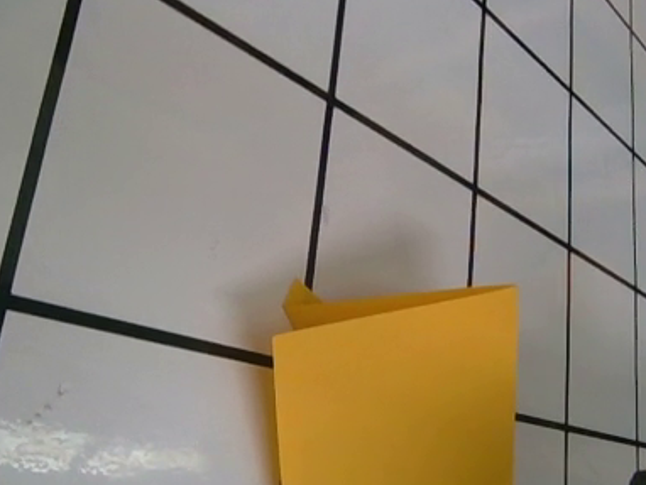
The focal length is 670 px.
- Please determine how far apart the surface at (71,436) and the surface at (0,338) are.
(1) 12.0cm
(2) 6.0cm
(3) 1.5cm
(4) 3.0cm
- 4
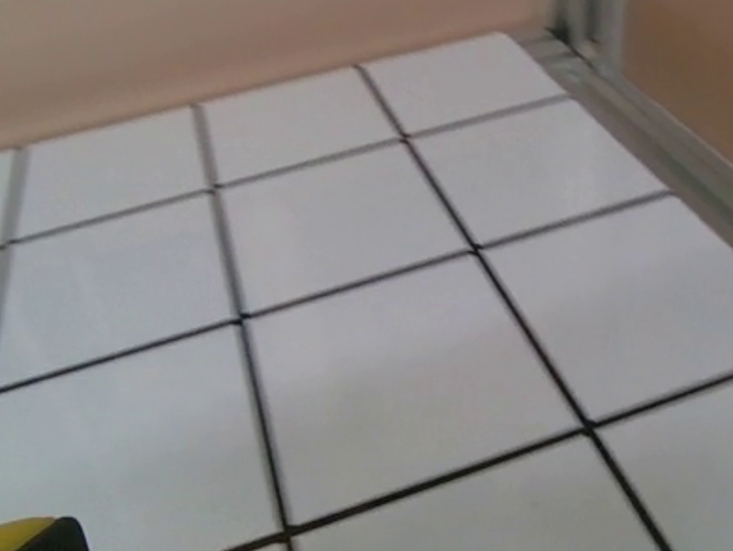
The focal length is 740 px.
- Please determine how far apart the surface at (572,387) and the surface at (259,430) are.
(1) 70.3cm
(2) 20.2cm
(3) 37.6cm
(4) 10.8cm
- 4
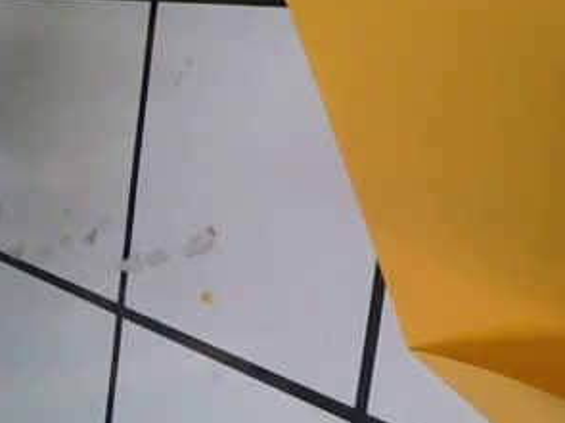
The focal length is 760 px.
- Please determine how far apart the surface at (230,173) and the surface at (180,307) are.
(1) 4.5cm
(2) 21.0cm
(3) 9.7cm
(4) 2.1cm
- 1
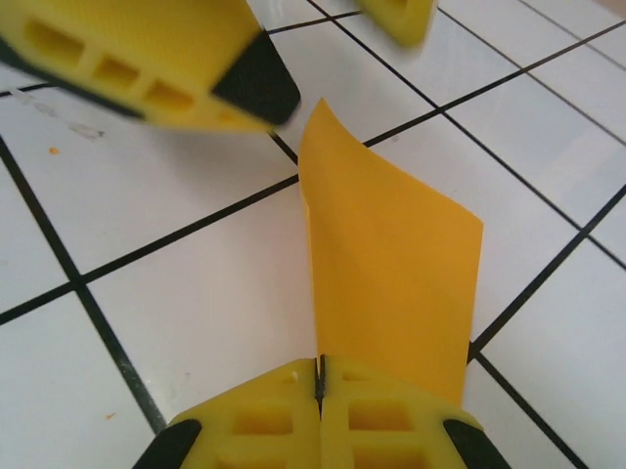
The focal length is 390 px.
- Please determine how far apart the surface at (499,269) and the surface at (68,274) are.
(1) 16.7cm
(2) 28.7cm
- 1
